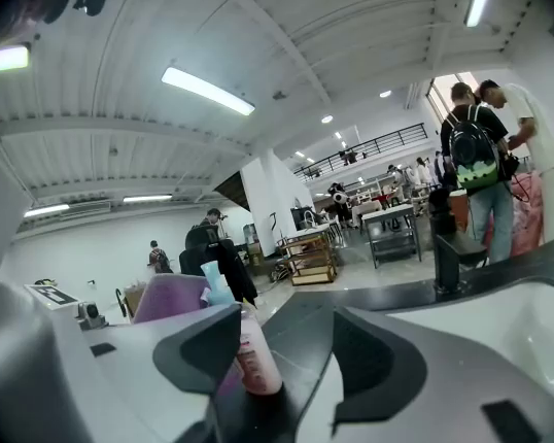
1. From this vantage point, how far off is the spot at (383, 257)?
Approx. 2.11 m.
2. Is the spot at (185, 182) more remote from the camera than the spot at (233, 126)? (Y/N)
Y.
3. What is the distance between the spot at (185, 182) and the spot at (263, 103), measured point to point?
Approx. 2.75 m.
